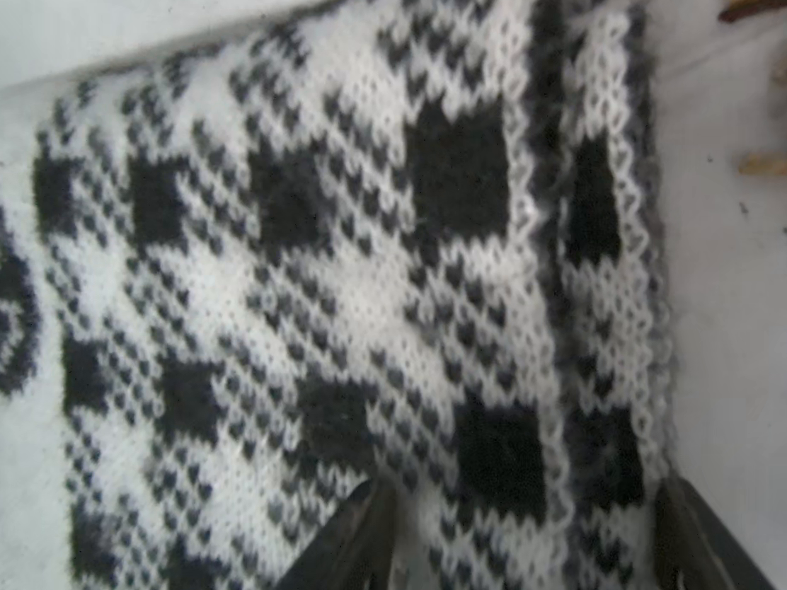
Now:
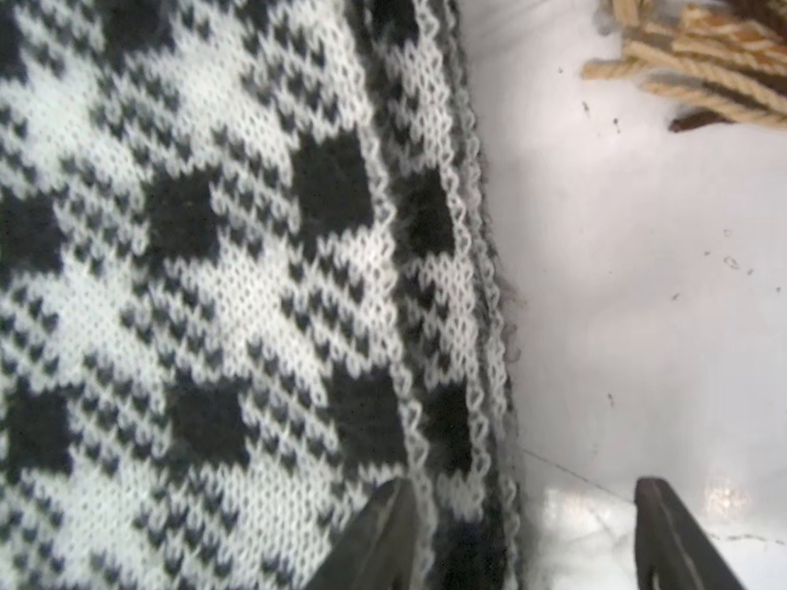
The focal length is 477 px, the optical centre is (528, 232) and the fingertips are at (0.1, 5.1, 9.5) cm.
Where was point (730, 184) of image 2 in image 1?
out of view
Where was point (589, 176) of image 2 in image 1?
[745, 299]
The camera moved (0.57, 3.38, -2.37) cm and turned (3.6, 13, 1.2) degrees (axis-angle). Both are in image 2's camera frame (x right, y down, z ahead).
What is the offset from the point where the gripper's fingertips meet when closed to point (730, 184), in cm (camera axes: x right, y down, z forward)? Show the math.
Same point in image 1: out of view, so can't triangulate
Estimated depth ≈ 12.6 cm
Right of the camera = (x − centre x) × depth ÷ focal length = (730 − 528) × 12.6 ÷ 477 = 5.3 cm
Down from the camera = (y − centre y) × depth ÷ focal length = (184 − 232) × 12.6 ÷ 477 = -1.3 cm
From the fingertips = (right, down, depth) − fingertips = (5.3, -1.3, 12.6) − (0.1, 5.1, 9.5) = (5.2, -6.4, 3.1) cm
Between the fingers? no
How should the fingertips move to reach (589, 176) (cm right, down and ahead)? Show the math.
Same point in image 1: (745, 299)
Lens distortion: small
Without the rotation = (745, 299) rotated by (-3.6, -13, -1.2) degrees = (628, 321)
Disparity in y = 321 − 176 = 145 px
Pixels from centre = 321 − 232 = 89 px
Depth = (focal length × move down − pixels from centre × move ahead) ÷ disparity = (477 × 3.38 − 89 × (-2.37)) ÷ 145 = (1612.26 − (-210.93)) ÷ 145 = 1823.19 ÷ 145 = 12.6 cm
Right of the camera = (x − centre x) × depth ÷ focal length = (589 − 528) × 12.6 ÷ 477 = 1.6 cm
Down from the camera = (y − centre y) × depth ÷ focal length = (176 − 232) × 12.6 ÷ 477 = -1.5 cm
From the fingertips = (right, down, depth) − fingertips = (1.6, -1.5, 12.6) − (0.1, 5.1, 9.5) = (1.5, -6.6, 3.1) cm
Between the fingers? no
